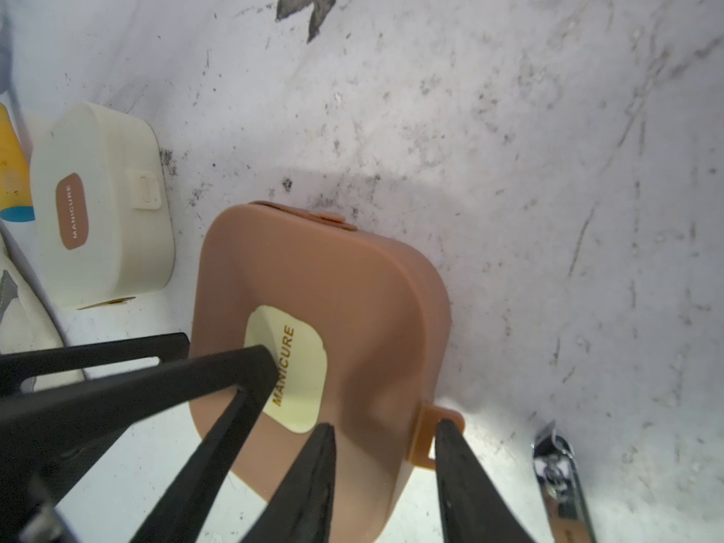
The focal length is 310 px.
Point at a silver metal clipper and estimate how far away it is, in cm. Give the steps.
Location: (557, 469)
Edges: (540, 492), (580, 481)
Span in the image = sqrt((580 - 540)**2 + (492 - 481)**2) = 41 px
True span ~ 1.2 cm
Depth = focal length * true span / span in the image = 310 * 1.2 / 41 = 9.1 cm
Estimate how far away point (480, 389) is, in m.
0.11
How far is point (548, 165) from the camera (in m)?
0.10
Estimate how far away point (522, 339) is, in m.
0.10
